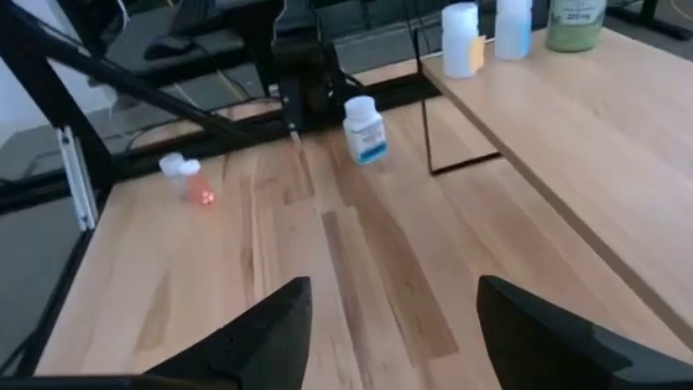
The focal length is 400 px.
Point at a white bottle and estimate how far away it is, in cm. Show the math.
Location: (364, 130)
Endpoints: (358, 97), (370, 162)
Size in the image = sqrt((370 - 358)**2 + (162 - 97)**2) = 66 px
Physical size ~ 8.8 cm
Depth = focal length * physical size / size in the image = 400 * 8.8 / 66 = 53.3 cm
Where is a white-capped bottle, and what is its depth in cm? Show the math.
Location: (516, 43)
Endpoints: (495, 28), (529, 31)
Size in the image = sqrt((529 - 495)**2 + (31 - 28)**2) = 34 px
Physical size ~ 3.2 cm
Depth = focal length * physical size / size in the image = 400 * 3.2 / 34 = 37.6 cm
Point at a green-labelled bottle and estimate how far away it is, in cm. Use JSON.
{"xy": [566, 20], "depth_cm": 37.4}
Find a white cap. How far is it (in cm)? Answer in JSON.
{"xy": [359, 107], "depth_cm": 52.2}
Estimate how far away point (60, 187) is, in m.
0.62
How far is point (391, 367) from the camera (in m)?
0.34
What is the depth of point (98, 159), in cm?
61.0
